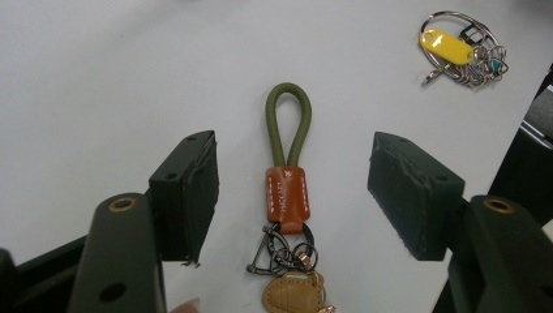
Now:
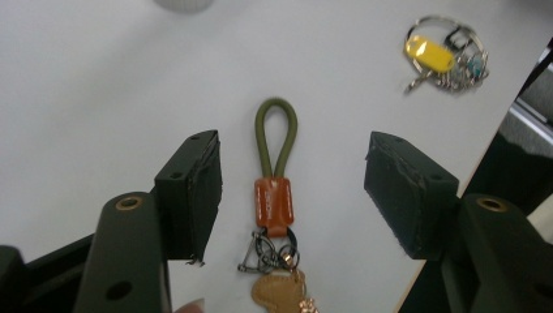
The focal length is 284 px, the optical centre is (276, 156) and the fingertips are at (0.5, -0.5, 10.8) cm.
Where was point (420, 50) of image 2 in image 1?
[436, 43]
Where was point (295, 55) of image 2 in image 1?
[307, 43]
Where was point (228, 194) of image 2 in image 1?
[235, 186]
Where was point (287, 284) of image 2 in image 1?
[304, 289]
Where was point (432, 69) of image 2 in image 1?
[449, 62]
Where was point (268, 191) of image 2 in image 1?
[281, 182]
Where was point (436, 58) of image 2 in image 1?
[453, 51]
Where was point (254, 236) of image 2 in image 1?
[266, 232]
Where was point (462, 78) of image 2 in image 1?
[481, 72]
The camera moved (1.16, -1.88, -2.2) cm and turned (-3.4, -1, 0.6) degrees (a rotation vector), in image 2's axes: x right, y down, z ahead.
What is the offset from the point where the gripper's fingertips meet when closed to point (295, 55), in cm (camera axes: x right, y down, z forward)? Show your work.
Same point in image 1: (307, 43)
Lens distortion: small
Corrected for the turn = (307, 43) rotated by (3.4, 1, -0.6) degrees = (312, 22)
Shift in y = 22 - 55 = -33 px
Pixels from centre = 22 - 156 = -134 px
Depth = (focal length * move down - pixels from centre * move ahead) / shift = (284 * (-1.88) - (-134) * (-2.2)) / (-33) = (-533.92 - 294.8) / (-33) = -828.72 / (-33) = 25.1 cm
Right of the camera = (x - centre x) * depth / focal length = (295 - 276) * 25.1 / 284 = 1.7 cm
Down from the camera = (y - centre y) * depth / focal length = (55 - 156) * 25.1 / 284 = -8.9 cm
From the fingertips = (right, down, depth) - fingertips = (1.7, -8.9, 25.1) - (0.5, -0.5, 10.8) = (1.2, -8.4, 14.3) cm
Between the fingers? no
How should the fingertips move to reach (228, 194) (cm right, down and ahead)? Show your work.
Same point in image 1: (235, 186)
Lens distortion: small
Corrected for the turn = (235, 186) rotated by (3.4, 1, -0.6) degrees = (240, 169)
Shift in y = 169 - 194 = -25 px
Pixels from centre = 169 - 156 = 13 px
Depth = (focal length * move down - pixels from centre * move ahead) / shift = (284 * (-1.88) - 13 * (-2.2)) / (-25) = (-533.92 - (-28.6)) / (-25) = -505.32 / (-25) = 20.2 cm
Right of the camera = (x - centre x) * depth / focal length = (228 - 276) * 20.2 / 284 = -3.4 cm
Down from the camera = (y - centre y) * depth / focal length = (194 - 156) * 20.2 / 284 = 2.7 cm
From the fingertips = (right, down, depth) - fingertips = (-3.4, 2.7, 20.2) - (0.5, -0.5, 10.8) = (-3.9, 3.2, 9.4) cm
Between the fingers? no
